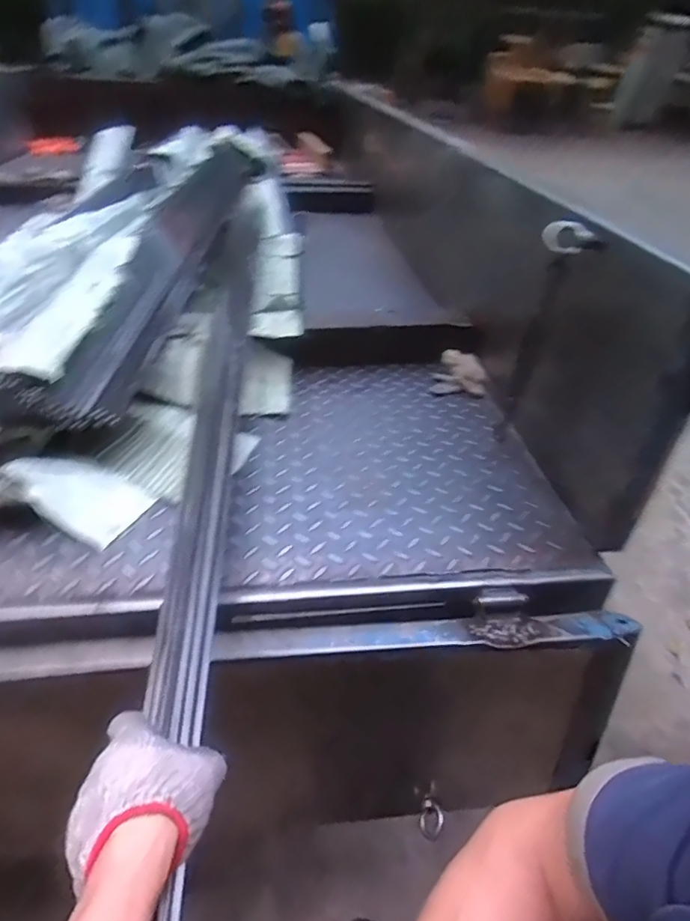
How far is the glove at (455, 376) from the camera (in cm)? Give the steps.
Endpoints: (433, 375), (487, 375)
Actual size ≈ 11.4 cm
Apparent size = 487 - 433 = 54 px
Focal length ≈ 540 px
Distance = focal length · actual size / apparent size = 540 · 11.4 / 54 = 114.0 cm
